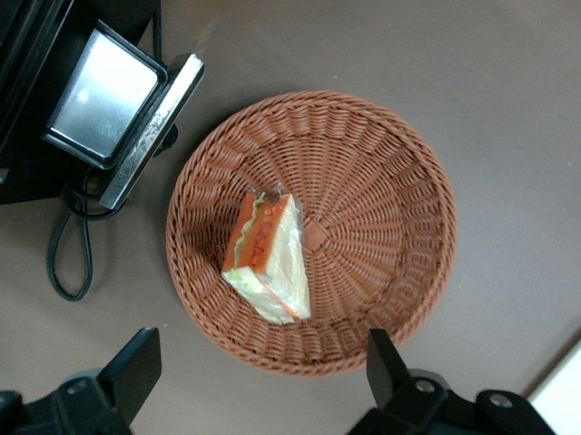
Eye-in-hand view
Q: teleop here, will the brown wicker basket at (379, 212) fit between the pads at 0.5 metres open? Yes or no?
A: yes
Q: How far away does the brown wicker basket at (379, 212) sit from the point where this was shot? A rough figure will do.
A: 0.39 metres
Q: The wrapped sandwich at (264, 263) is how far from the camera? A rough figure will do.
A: 0.28 metres
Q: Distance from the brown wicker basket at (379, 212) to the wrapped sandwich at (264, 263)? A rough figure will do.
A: 0.17 metres
